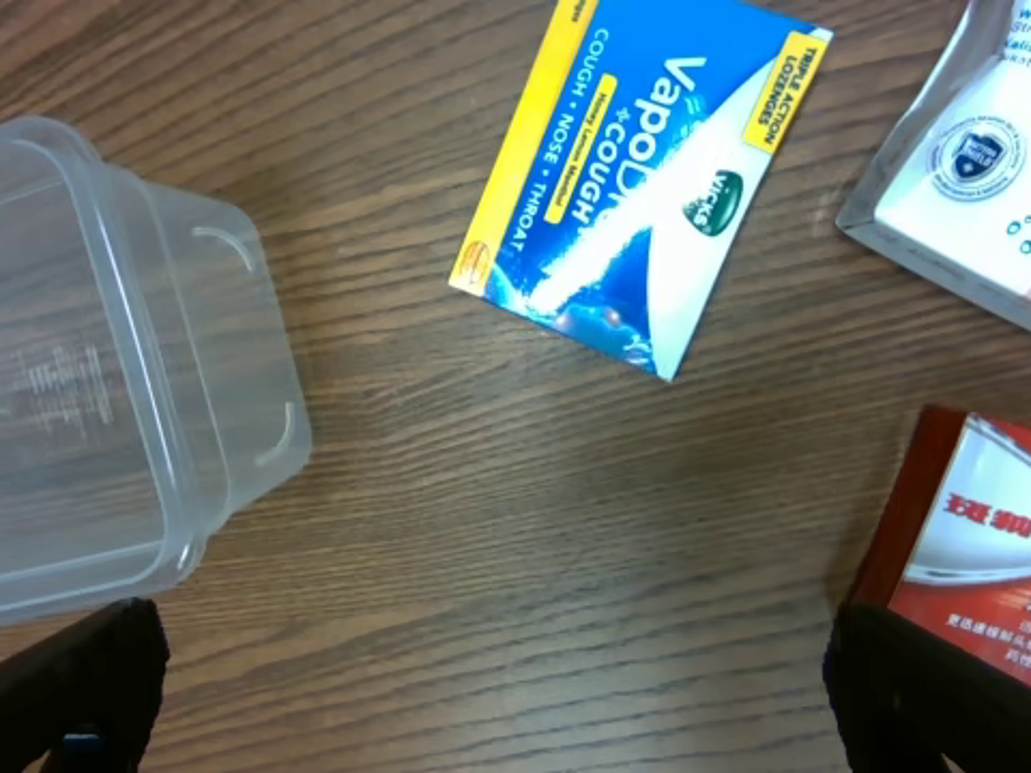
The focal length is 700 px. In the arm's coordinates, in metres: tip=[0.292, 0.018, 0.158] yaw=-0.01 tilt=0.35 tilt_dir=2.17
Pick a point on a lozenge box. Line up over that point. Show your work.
Lozenge box: pixel (671, 78)
Going straight down, the gripper lands at: (581, 417)
Gap right in the picture ≈ 0.026 m
Gap up in the picture ≈ 0.110 m
Picture right, in the arm's axes = (cos(yaw), sin(yaw)) = (cos(-0.01), sin(-0.01)) = (1.000, -0.010)
Picture up, in the arm's axes = (-sin(yaw), cos(yaw)) = (0.010, 1.000)
Move = gap right * picture right + gap up * picture up = 0.026 * (1.000, -0.010) + 0.110 * (0.010, 1.000) = (0.027, 0.110) m
New position = tip + move = (0.292, 0.018) + (0.027, 0.110) = (0.319, 0.128) m
Distance to move = sqrt(0.027^2 + 0.110^2) = 0.113 m
Lined up before the move (within 0.02 m)? 0.113 >= 0.02, so no
